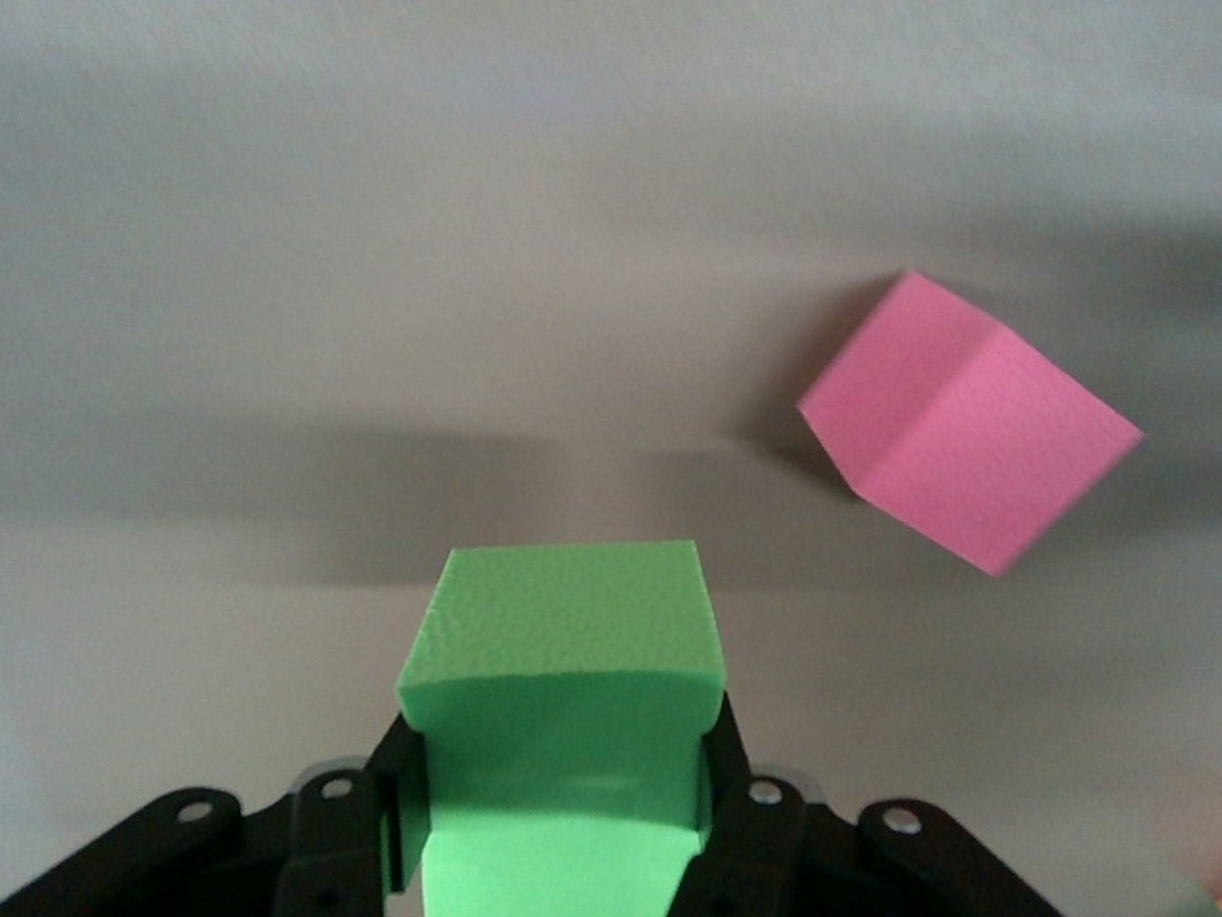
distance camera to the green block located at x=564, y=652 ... 0.137 m
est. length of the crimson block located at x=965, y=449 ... 0.083 m
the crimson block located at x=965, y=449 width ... 0.059 m
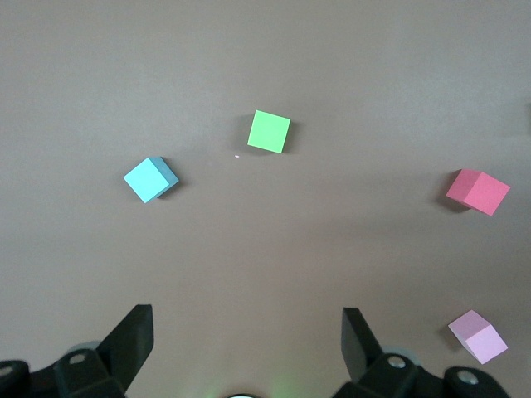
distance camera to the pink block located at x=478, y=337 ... 0.611 m
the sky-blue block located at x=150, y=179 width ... 0.079 m
